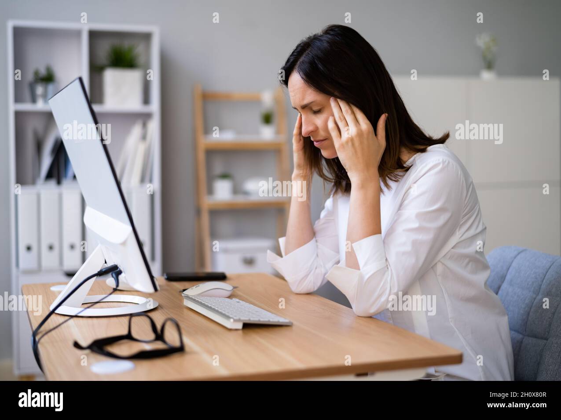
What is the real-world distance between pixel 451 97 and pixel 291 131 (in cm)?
98

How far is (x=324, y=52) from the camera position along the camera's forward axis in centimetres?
139

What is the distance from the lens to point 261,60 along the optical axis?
346 cm

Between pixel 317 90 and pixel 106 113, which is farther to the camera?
pixel 106 113

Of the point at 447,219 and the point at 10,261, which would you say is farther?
the point at 10,261

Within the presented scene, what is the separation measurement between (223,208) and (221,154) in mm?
406

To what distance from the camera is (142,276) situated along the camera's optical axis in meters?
1.03

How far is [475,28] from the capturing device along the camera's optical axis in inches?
152

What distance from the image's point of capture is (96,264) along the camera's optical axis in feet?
4.24

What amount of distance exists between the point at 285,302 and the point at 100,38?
2.34 meters

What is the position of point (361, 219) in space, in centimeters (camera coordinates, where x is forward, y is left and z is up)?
(124, -18, -2)

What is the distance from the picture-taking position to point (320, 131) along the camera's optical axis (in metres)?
1.47

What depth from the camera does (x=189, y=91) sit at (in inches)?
132

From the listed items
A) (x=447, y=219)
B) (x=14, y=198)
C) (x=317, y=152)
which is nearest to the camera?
(x=447, y=219)

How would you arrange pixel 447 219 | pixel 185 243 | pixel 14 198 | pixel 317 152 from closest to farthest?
pixel 447 219, pixel 317 152, pixel 14 198, pixel 185 243

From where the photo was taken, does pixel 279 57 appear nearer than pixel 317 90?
No

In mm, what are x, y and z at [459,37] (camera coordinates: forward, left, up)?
(3834, -1197, 1160)

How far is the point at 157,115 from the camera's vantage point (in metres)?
3.00

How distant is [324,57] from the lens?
138 cm

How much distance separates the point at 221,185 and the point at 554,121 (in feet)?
6.96

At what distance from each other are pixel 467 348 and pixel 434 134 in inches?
90.7

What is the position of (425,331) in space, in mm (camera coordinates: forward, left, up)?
(1249, -316, -265)

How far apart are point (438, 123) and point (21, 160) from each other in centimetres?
235
